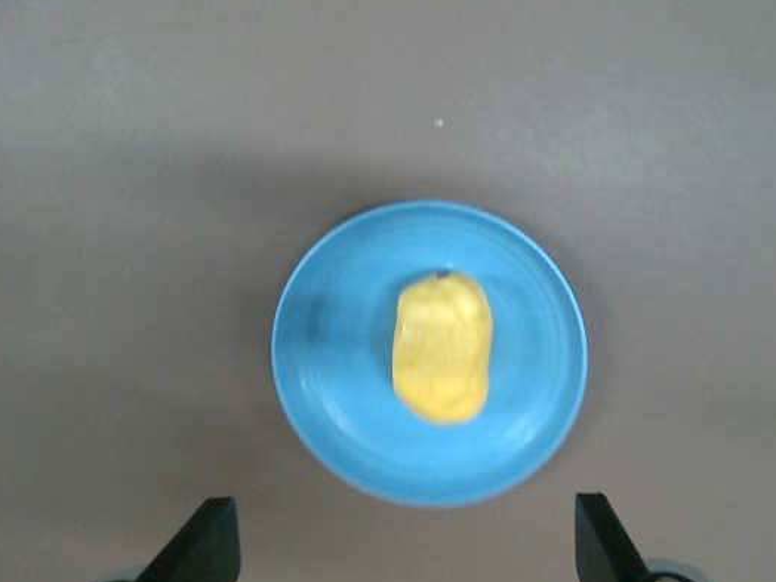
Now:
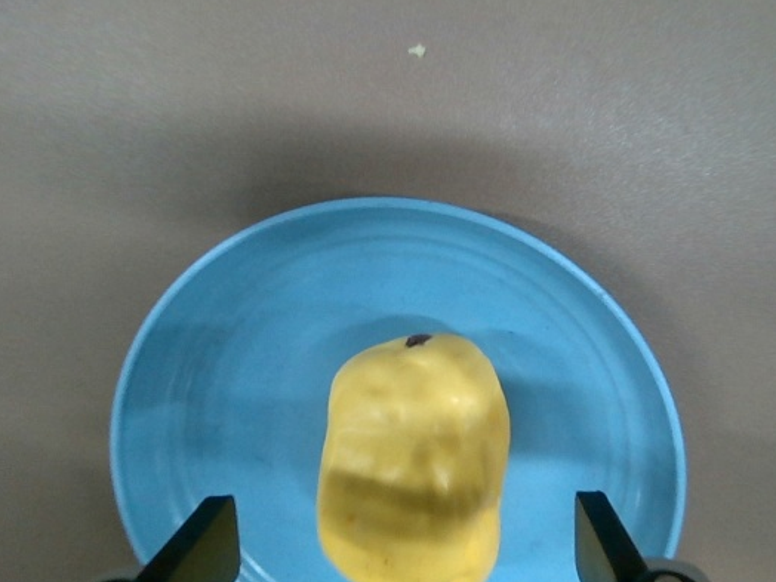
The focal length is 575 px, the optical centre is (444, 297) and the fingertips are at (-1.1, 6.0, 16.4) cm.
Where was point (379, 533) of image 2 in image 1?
[426, 373]
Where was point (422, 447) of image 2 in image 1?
[448, 327]
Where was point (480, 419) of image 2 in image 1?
[477, 313]
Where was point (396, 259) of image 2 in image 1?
[429, 235]
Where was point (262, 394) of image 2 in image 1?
[354, 313]
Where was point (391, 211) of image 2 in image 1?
[426, 209]
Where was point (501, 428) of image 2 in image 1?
[488, 320]
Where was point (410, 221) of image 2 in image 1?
[437, 214]
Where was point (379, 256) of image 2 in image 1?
[420, 234]
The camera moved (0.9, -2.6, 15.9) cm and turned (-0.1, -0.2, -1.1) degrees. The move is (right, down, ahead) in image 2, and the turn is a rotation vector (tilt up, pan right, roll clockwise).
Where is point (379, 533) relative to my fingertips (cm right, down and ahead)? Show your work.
Match in image 1: (426, 373)
Lens distortion: small
With the camera's turn undone = (426, 373) rotated by (0.1, 0.2, 1.1) degrees = (427, 372)
Disparity in y = 372 - 533 = -161 px
Pixels from centre = 372 - 297 = 75 px
Depth = (focal length · move down - pixels from centre · move ahead) / disparity = (575 · (-2.6) - 75 · 15.9) / (-161) = (-1495 - 1192.5) / (-161) = -2687.5 / (-161) = 16.7 cm
Right of the camera = (x - centre x) · depth / focal length = (379 - 444) · 16.7 / 575 = -1.9 cm
Down from the camera = (y - centre y) · depth / focal length = (533 - 297) · 16.7 / 575 = 6.9 cm
From the fingertips = (right, down, depth) - fingertips = (-1.9, 6.9, 16.7) - (-1.1, 6.0, 16.4) = (-0.8, 0.9, 0.3) cm
Between the fingers? yes
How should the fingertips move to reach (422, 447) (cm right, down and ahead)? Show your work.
Match in image 1: (448, 327)
Lens distortion: small
With the camera's turn undone = (448, 327) rotated by (0.1, 0.2, 1.1) degrees = (449, 326)
Disparity in y = 326 - 447 = -121 px
Pixels from centre = 326 - 297 = 29 px
Depth = (focal length · move down - pixels from centre · move ahead) / disparity = (575 · (-2.6) - 29 · 15.9) / (-121) = (-1495 - 461.1) / (-121) = -1956.1 / (-121) = 16.2 cm
Right of the camera = (x - centre x) · depth / focal length = (422 - 444) · 16.2 / 575 = -0.6 cm
Down from the camera = (y - centre y) · depth / focal length = (447 - 297) · 16.2 / 575 = 4.2 cm
From the fingertips = (right, down, depth) - fingertips = (-0.6, 4.2, 16.2) - (-1.1, 6.0, 16.4) = (0.5, -1.8, -0.2) cm
Between the fingers? maybe
